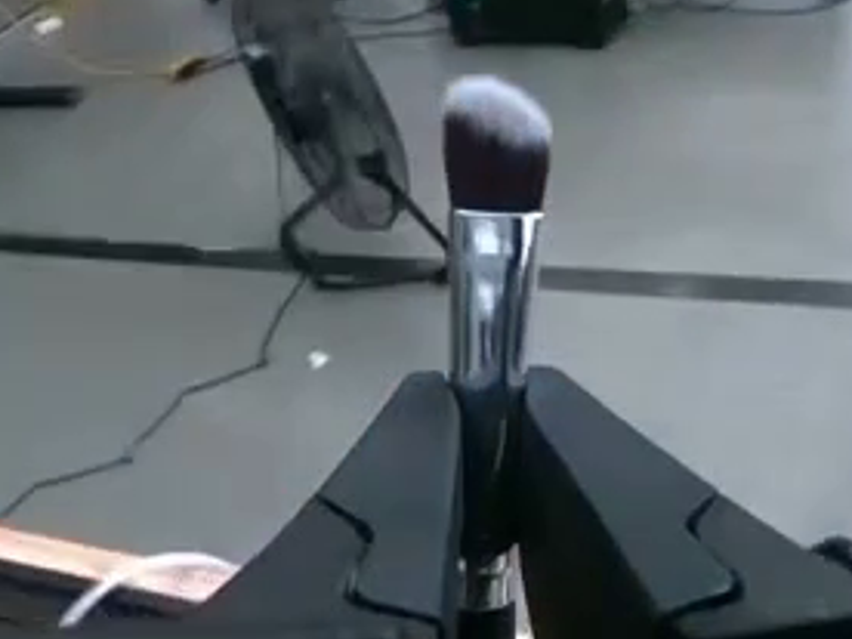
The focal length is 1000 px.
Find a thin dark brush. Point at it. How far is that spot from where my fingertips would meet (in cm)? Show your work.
Where the fingertips would meet: pixel (497, 403), depth ≈ 10.9 cm
Thin dark brush: pixel (492, 115), depth ≈ 9.9 cm
Ahead = object depth - fingertip depth = 9.9 - 10.9 = -1.0 cm
Right of the fingertips ≈ -0.1 cm
Down from the fingertips ≈ -3.0 cm
Straight-line distance = sqrt(ahead^2 + right^2 + down^2) = sqrt((-1.0)^2 + (-0.1)^2 + (-3.0)^2) = 3.2 cm
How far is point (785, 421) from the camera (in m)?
1.50
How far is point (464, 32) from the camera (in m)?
2.82
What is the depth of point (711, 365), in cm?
162.1
